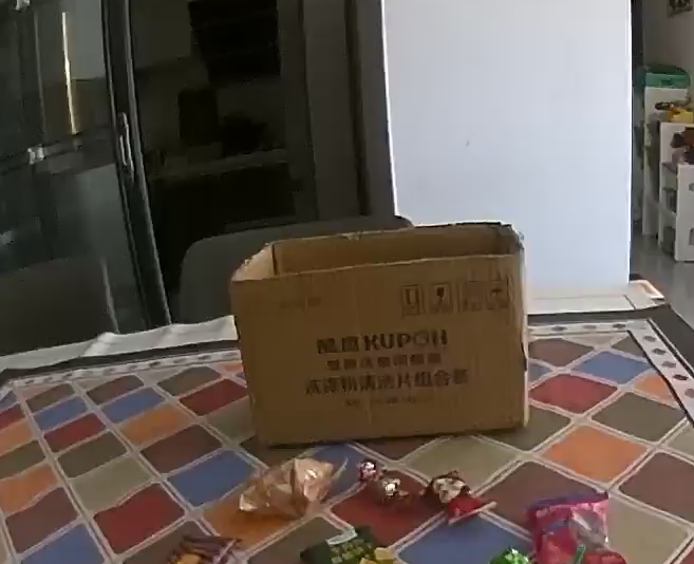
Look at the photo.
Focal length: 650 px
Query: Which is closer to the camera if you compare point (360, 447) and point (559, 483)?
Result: point (559, 483)
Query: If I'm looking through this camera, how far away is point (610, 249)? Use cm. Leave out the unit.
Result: 159
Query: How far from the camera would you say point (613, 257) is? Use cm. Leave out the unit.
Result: 159
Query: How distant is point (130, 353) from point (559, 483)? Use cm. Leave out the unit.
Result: 64
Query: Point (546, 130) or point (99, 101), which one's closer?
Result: point (546, 130)
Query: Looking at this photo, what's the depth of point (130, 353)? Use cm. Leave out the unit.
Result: 88
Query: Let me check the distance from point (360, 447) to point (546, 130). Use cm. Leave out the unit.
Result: 121
